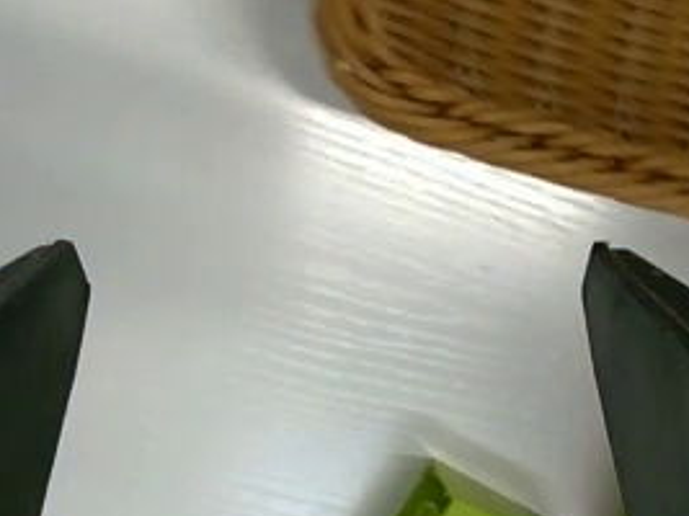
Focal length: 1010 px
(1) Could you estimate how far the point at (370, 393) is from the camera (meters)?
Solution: About 0.335 m
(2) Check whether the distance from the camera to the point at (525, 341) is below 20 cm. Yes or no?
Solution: No
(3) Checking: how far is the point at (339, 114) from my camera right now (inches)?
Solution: About 12.4 in
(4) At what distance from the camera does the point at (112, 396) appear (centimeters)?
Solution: About 32.2 cm
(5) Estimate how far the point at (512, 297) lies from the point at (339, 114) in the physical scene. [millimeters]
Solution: About 84 mm
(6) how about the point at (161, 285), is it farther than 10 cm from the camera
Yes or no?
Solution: Yes
